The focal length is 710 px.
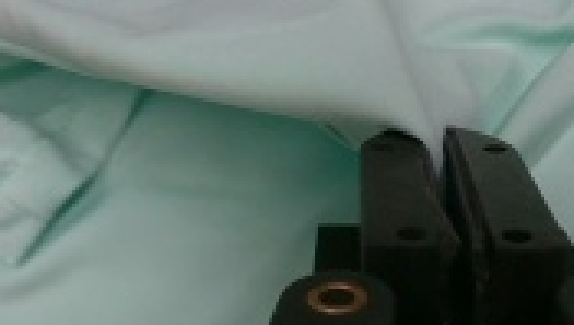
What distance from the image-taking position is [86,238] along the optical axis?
0.134m

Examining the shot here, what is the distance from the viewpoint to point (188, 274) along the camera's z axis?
13.0cm

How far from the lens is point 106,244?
0.437 ft

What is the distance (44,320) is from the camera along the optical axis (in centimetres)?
13.3

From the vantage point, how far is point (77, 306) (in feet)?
0.439

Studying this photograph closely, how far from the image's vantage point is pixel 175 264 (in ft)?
0.428

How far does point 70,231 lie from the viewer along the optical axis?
0.442 feet

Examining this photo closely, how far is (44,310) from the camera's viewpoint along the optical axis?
134 millimetres

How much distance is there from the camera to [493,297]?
78mm
